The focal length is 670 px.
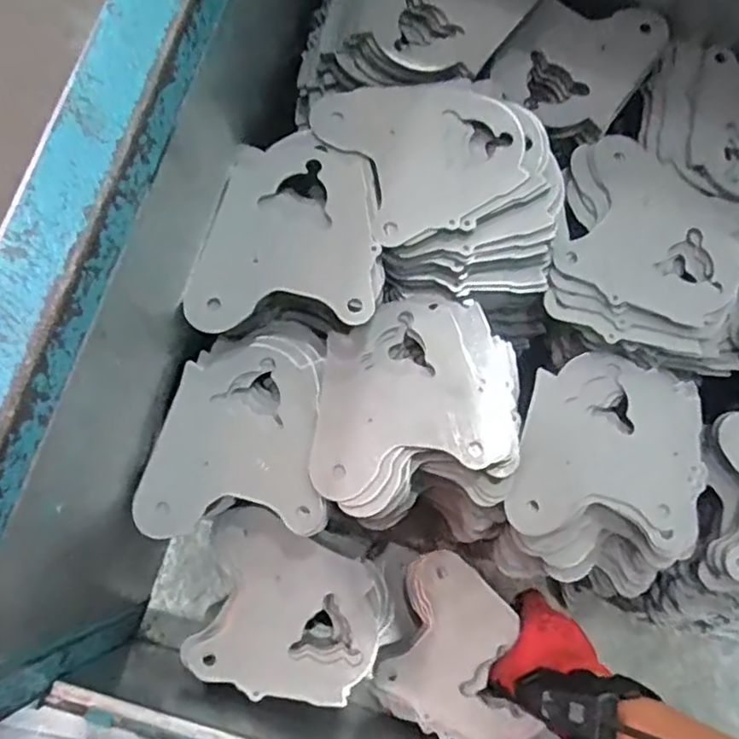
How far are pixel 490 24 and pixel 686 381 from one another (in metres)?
0.343

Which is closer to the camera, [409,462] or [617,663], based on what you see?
[409,462]

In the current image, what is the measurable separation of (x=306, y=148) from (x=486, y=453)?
0.275 m

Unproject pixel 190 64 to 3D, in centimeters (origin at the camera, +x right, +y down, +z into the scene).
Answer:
(-10.3, -17.5, 38.3)

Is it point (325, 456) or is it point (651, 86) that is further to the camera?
point (651, 86)

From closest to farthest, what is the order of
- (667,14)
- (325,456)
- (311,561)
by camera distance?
(325,456), (311,561), (667,14)

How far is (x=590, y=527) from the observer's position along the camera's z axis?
54.1 centimetres

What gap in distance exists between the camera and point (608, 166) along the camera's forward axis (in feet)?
1.851

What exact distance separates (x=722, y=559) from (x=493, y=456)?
0.691 feet

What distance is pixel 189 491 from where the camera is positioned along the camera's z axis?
0.482m

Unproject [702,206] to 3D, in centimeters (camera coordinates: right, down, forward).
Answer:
(27.8, -13.6, 55.6)

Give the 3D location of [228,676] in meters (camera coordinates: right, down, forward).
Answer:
(-0.109, 0.236, 0.514)

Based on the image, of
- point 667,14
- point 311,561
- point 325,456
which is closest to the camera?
point 325,456

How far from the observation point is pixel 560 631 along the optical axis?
1.817 ft

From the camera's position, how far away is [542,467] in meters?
0.515

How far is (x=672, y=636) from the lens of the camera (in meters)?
0.686

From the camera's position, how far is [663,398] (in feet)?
1.743

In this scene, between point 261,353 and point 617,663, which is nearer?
point 261,353

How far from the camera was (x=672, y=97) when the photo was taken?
24.30 inches

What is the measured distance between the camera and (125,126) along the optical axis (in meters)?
0.337

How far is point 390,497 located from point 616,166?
13.32 inches

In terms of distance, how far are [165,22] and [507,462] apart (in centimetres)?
35.6

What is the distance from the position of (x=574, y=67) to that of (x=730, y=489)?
1.266 ft
